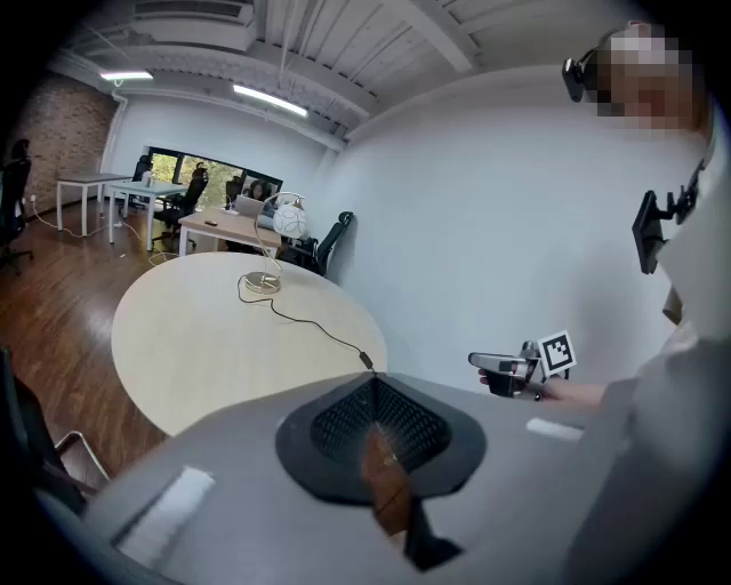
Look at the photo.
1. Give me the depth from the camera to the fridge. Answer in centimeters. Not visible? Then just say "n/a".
n/a
